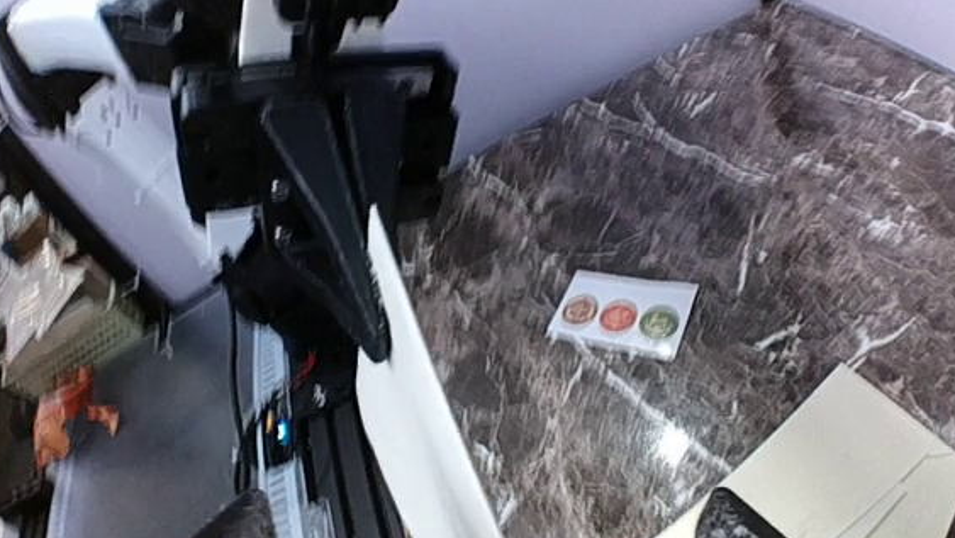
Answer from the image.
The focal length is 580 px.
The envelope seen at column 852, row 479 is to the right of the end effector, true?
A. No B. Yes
B
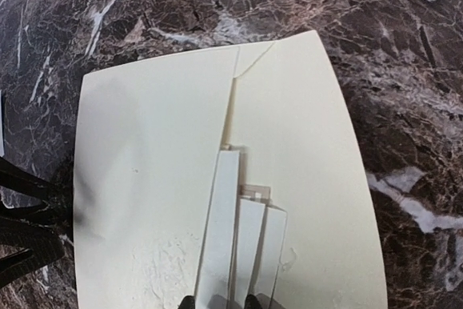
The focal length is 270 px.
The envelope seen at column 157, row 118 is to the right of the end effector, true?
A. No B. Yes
A
